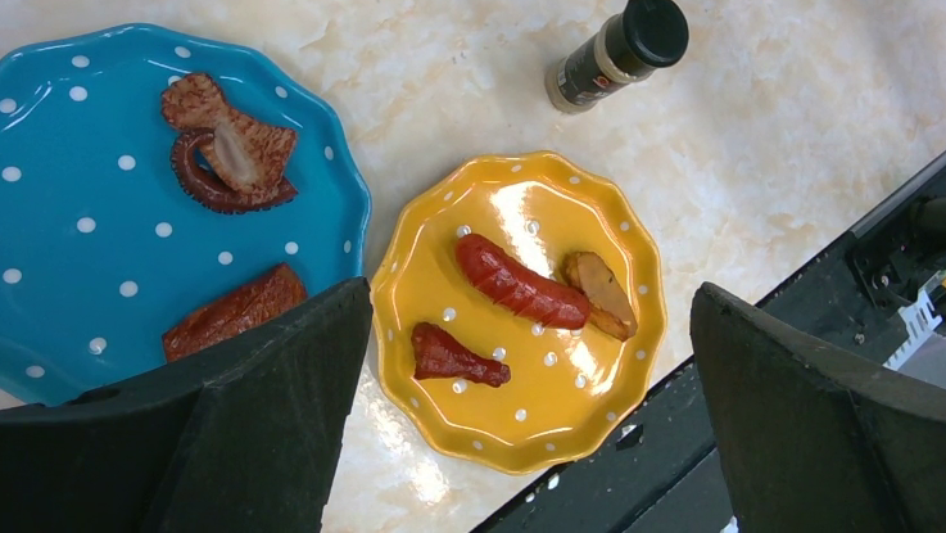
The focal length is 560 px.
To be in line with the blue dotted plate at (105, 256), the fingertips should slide 8 inches left.
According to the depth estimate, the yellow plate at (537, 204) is 14 inches from the camera.
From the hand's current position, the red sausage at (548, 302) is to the right.
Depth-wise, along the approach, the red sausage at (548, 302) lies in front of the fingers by 4 inches.
